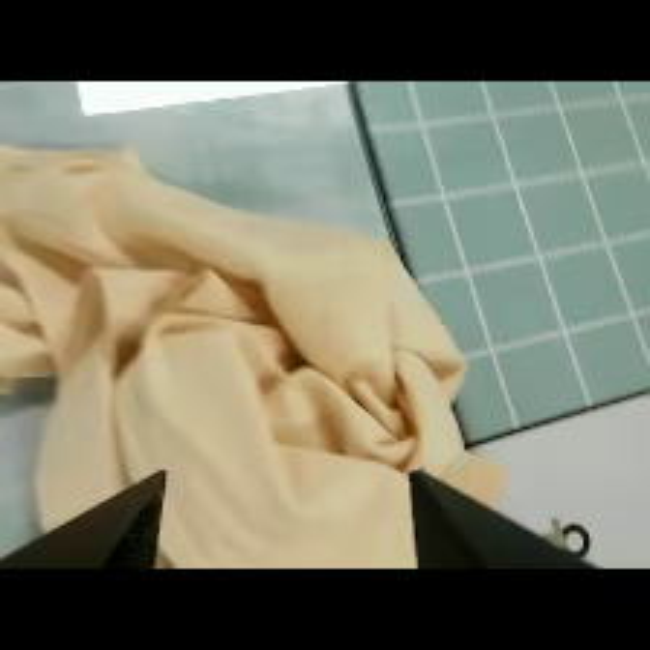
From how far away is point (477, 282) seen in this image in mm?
399

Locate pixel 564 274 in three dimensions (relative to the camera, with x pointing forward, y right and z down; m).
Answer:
(0.416, 0.176, -0.054)

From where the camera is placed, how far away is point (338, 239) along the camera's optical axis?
0.348 metres

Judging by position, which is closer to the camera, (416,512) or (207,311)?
(416,512)

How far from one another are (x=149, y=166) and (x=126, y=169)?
2.5 cm

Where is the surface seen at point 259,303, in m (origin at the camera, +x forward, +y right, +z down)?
(0.338, -0.011, -0.029)

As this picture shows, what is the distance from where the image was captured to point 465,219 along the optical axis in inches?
16.02

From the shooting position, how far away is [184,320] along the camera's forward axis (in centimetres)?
31.7

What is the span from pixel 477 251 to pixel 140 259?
20.2 cm

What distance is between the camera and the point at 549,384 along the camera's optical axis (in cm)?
39.7

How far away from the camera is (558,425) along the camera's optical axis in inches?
15.49

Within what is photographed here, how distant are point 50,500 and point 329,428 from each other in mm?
133

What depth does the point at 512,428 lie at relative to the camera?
386mm

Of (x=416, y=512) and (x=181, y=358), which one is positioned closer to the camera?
(x=416, y=512)

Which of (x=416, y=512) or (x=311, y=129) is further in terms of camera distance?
(x=311, y=129)

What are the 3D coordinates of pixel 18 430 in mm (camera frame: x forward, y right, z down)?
(319, -126, 33)

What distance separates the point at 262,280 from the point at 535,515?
207mm

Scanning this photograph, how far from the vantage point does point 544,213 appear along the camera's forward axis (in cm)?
42.2

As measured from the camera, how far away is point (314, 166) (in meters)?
0.390

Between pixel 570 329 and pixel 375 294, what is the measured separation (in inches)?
5.77

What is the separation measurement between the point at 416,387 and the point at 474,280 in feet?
0.351
